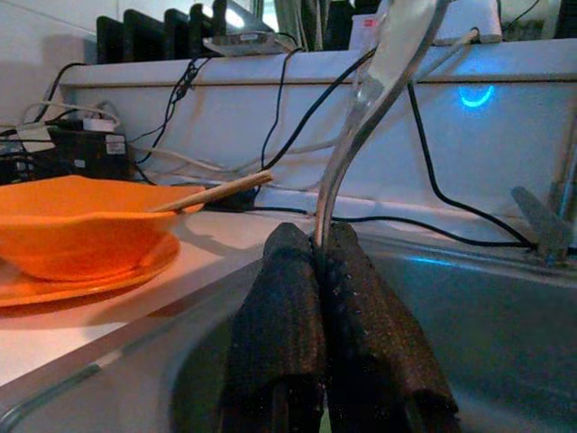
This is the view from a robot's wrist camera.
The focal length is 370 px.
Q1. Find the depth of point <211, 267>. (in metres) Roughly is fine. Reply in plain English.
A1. Relative to the camera, point <211, 267> sits at a depth of 0.34 metres.

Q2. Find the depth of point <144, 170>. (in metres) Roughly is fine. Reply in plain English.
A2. Relative to the camera, point <144, 170> sits at a depth of 0.70 metres.

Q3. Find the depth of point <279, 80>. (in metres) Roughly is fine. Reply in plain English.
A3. Relative to the camera, point <279, 80> sits at a depth of 0.53 metres.

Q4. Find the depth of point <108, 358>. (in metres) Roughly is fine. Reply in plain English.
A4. Relative to the camera, point <108, 358> sits at a depth of 0.20 metres.

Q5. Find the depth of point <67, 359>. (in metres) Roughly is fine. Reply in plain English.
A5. Relative to the camera, point <67, 359> sits at a depth of 0.19 metres.

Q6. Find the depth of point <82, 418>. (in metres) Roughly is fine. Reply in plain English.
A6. Relative to the camera, point <82, 418> sits at a depth of 0.16 metres.

